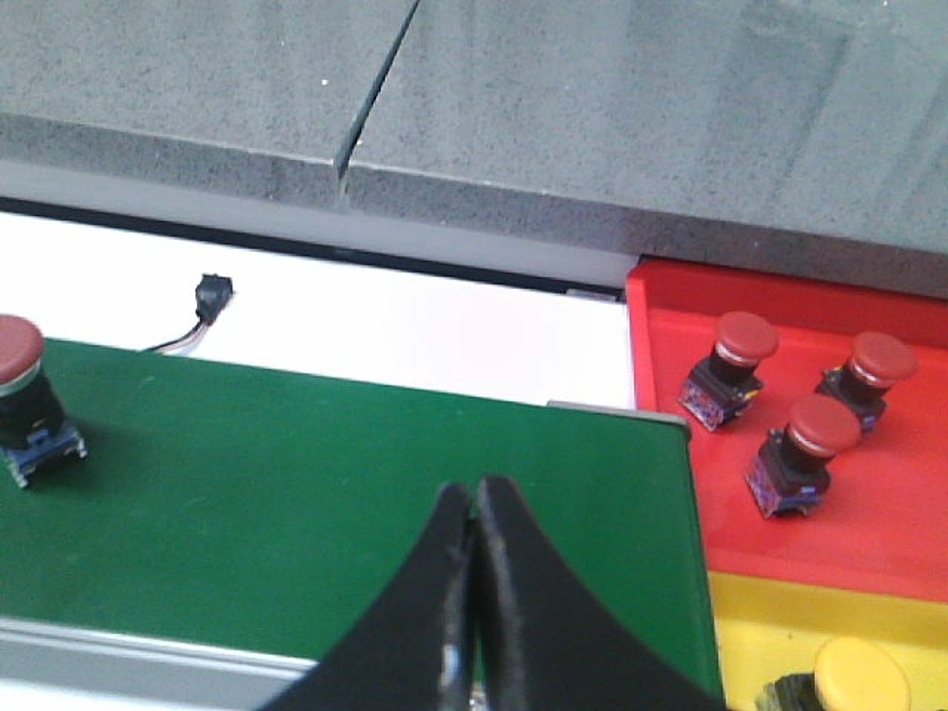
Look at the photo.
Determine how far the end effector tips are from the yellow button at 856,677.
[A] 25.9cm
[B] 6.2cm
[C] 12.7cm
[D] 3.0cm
[A]

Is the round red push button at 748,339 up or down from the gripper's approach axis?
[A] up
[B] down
[B]

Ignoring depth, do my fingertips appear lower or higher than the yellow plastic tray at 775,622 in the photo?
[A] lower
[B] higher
[B]

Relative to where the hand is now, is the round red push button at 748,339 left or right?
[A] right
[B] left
[A]

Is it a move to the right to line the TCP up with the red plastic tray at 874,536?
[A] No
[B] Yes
[B]

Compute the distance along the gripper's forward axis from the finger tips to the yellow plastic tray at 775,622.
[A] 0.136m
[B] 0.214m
[B]

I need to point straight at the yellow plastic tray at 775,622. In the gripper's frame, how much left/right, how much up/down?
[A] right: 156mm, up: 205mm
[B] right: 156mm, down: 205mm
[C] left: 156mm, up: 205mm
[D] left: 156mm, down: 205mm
[B]

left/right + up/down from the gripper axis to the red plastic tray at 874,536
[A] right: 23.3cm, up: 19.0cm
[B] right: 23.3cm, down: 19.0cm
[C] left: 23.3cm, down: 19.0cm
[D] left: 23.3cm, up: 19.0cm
[B]

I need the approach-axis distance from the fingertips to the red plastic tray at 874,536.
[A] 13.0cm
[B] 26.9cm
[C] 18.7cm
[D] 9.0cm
[B]

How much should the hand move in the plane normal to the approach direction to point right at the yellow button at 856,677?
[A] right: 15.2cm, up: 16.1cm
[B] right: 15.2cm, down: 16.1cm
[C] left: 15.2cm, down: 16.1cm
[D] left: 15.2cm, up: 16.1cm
[B]

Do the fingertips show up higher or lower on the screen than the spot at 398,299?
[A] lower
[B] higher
[A]

